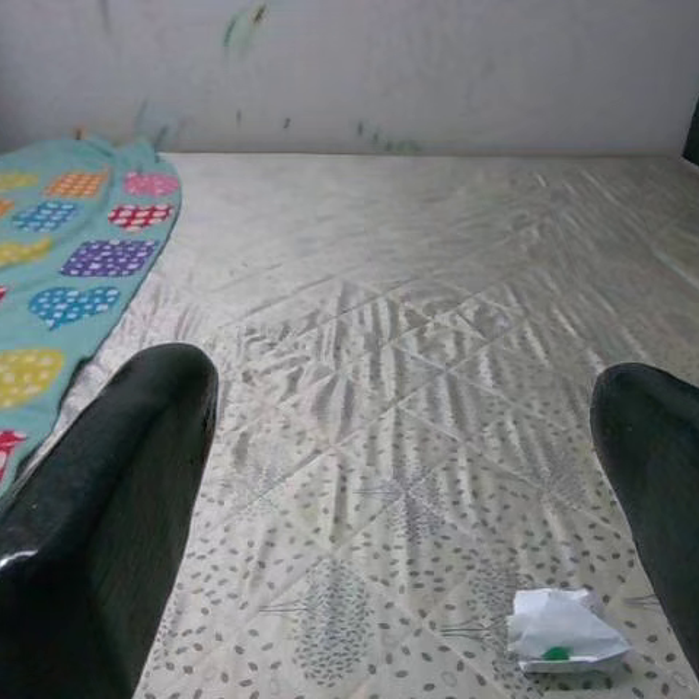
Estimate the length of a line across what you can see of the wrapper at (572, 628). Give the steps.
Actual span ≈ 7.4 cm
Endpoints: (507, 632), (613, 627)
Span in the image = √((613 − 507)² + (632 − 627)²) = 106 px
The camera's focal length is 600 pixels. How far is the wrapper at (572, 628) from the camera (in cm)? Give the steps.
Distance from the camera = focal length × actual span ÷ span in the image = 600 × 7.4 ÷ 106 = 41.9 cm
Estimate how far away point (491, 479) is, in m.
0.583
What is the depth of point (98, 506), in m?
0.062
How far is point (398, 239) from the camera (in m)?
1.040
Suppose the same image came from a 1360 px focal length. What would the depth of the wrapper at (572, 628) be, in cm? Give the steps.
Distance from the camera = focal length × actual span ÷ span in the image = 1360 × 7.4 ÷ 106 = 94.9 cm
